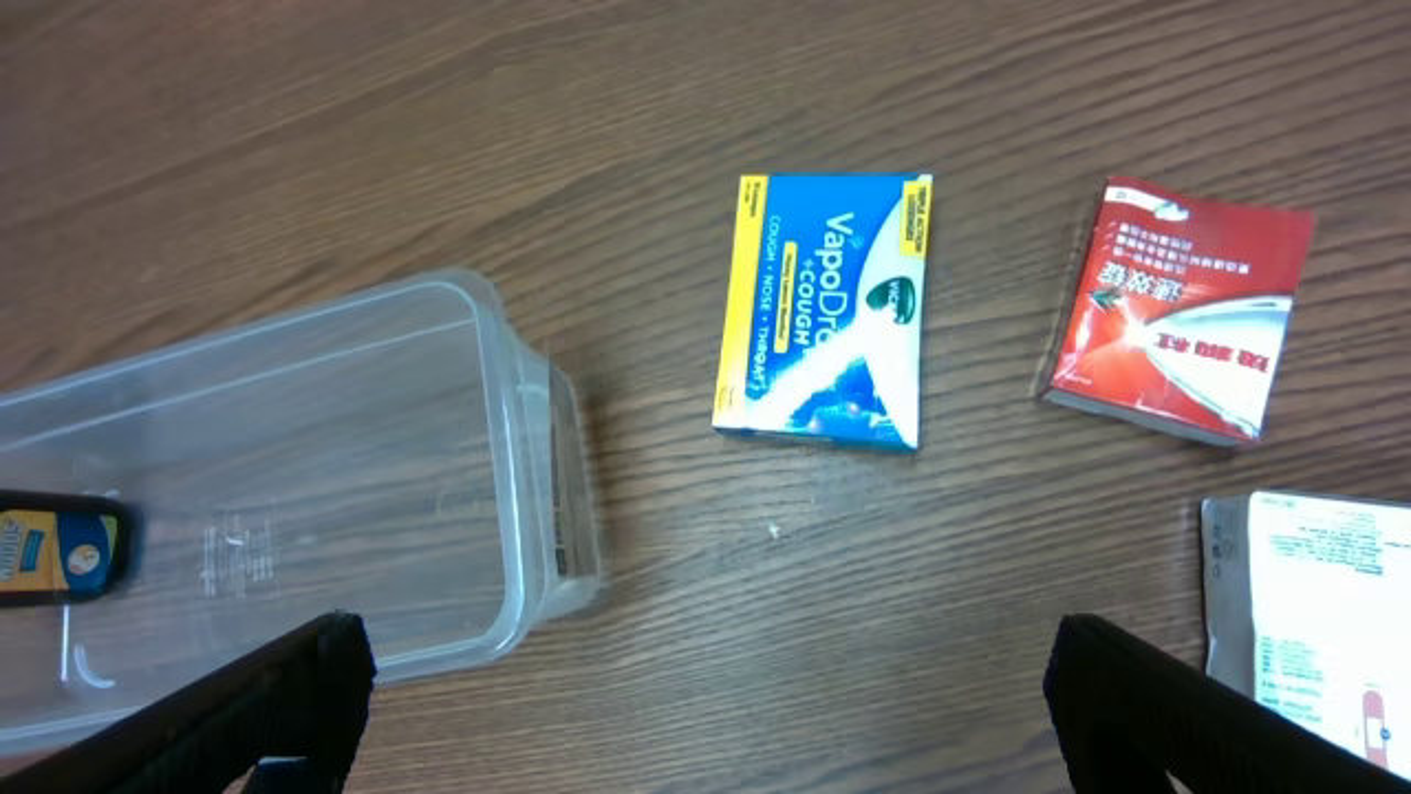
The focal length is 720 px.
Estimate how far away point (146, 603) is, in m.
0.366
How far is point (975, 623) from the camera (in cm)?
27.7
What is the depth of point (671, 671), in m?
0.299
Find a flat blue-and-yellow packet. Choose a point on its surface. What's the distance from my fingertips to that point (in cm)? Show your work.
Where the fingertips would meet: pixel (697, 657), depth ≈ 9.5 cm
Flat blue-and-yellow packet: pixel (823, 309), depth ≈ 28.8 cm
Forward = object depth - fingertip depth = 28.8 - 9.5 = 19.3 cm
Right of the fingertips ≈ 5.0 cm
Down from the fingertips ≈ -6.9 cm
Straight-line distance = sqrt(forward^2 + right^2 + down^2) = sqrt(19.3^2 + 5.0^2 + (-6.9)^2) = 21.1 cm
